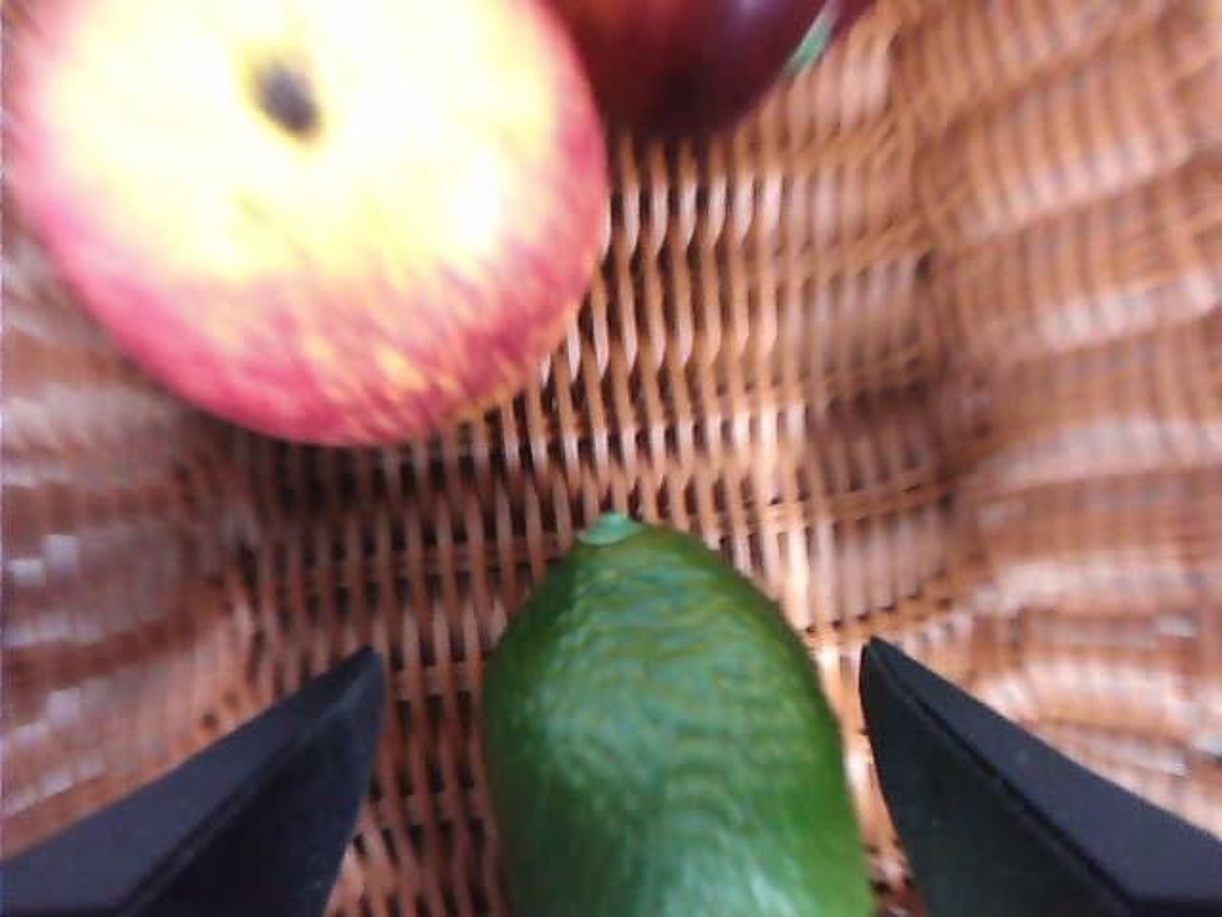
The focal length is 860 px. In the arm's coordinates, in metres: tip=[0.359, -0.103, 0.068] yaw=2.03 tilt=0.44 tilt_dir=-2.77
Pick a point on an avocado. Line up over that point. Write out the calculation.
Avocado: pixel (659, 747)
Spot straight below the gripper: (632, 668)
Error right in the picture ≈ 0.002 m
Error up in the picture ≈ -0.007 m
Picture right, in the arm's axes = (cos(yaw), sin(yaw)) = (cos(2.03), sin(2.03)) = (-0.443, 0.896)
Picture up, in the arm's axes = (-sin(yaw), cos(yaw)) = (-0.896, -0.443)
Move = error right × picture right + error up × picture up = 0.002 × (-0.443, 0.896) + (-0.007) × (-0.896, -0.443) = (0.005, 0.005) m
Target = tip + move = (0.359, -0.103) + (0.005, 0.005) = (0.364, -0.098) m
Distance to move = √(0.005² + 0.005²) = 0.007 m
Lined up to begin with (within 0.02 m)? 0.007 < 0.02, so yes
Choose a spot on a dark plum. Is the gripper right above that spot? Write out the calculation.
Dark plum: pixel (688, 46)
Spot straight below the gripper: (632, 668)
Error right in the picture ≈ 0.007 m
Error up in the picture ≈ 0.087 m
Picture right, in the arm's axes = (cos(yaw), sin(yaw)) = (cos(2.03), sin(2.03)) = (-0.443, 0.896)
Picture up, in the arm's axes = (-sin(yaw), cos(yaw)) = (-0.896, -0.443)
Move = error right × picture right + error up × picture up = 0.007 × (-0.443, 0.896) + 0.087 × (-0.896, -0.443) = (-0.081, -0.032) m
Target = tip + move = (0.359, -0.103) + (-0.081, -0.032) = (0.278, -0.135) m
Distance to move = √((-0.081)² + (-0.032)²) = 0.087 m
Lined up (within 0.02 m)? 0.087 ≥ 0.02, so no
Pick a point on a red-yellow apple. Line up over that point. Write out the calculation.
Red-yellow apple: pixel (308, 213)
Spot straight below the gripper: (632, 668)
Error right in the picture ≈ -0.036 m
Error up in the picture ≈ 0.055 m
Picture right, in the arm's axes = (cos(yaw), sin(yaw)) = (cos(2.03), sin(2.03)) = (-0.443, 0.896)
Picture up, in the arm's axes = (-sin(yaw), cos(yaw)) = (-0.896, -0.443)
Move = error right × picture right + error up × picture up = -0.036 × (-0.443, 0.896) + 0.055 × (-0.896, -0.443) = (-0.033, -0.057) m
Target = tip + move = (0.359, -0.103) + (-0.033, -0.057) = (0.326, -0.160) m
Distance to move = √((-0.033)² + (-0.057)²) = 0.066 m
Lined up to begin with (within 0.02 m)? 0.066 ≥ 0.02, so no
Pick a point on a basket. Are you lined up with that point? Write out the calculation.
Basket: pixel (802, 440)
Spot straight below the gripper: (632, 668)
Error right in the picture ≈ 0.034 m
Error up in the picture ≈ 0.037 m
Picture right, in the arm's axes = (cos(yaw), sin(yaw)) = (cos(2.03), sin(2.03)) = (-0.443, 0.896)
Picture up, in the arm's axes = (-sin(yaw), cos(yaw)) = (-0.896, -0.443)
Move = error right × picture right + error up × picture up = 0.034 × (-0.443, 0.896) + 0.037 × (-0.896, -0.443) = (-0.048, 0.014) m
Target = tip + move = (0.359, -0.103) + (-0.048, 0.014) = (0.311, -0.089) m
Distance to move = √((-0.048)² + 0.014²) = 0.050 m
Lined up (within 0.02 m)? 0.050 ≥ 0.02, so no
